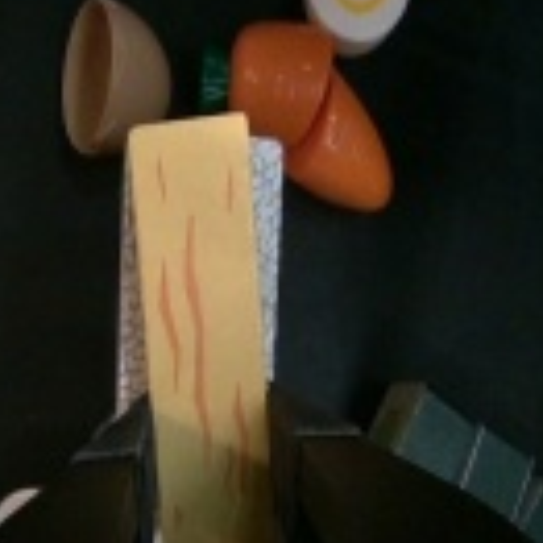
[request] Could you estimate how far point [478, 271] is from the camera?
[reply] 0.299 m
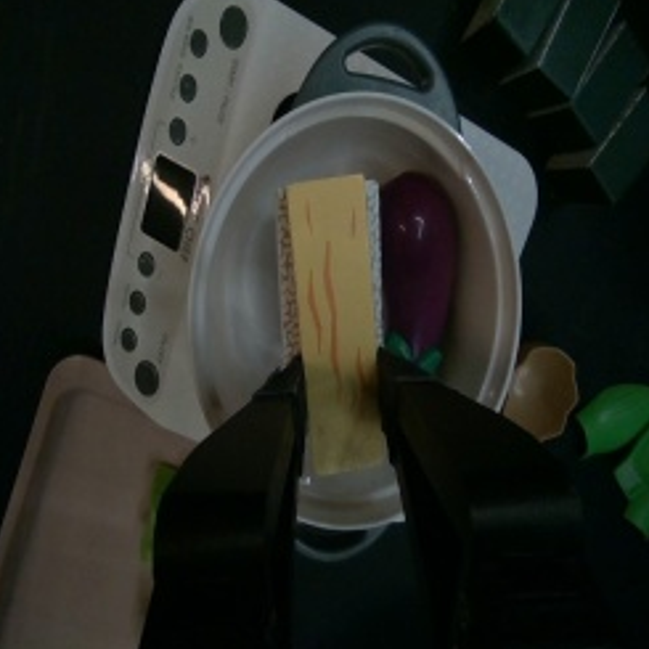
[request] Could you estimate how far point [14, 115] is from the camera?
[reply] 0.197 m
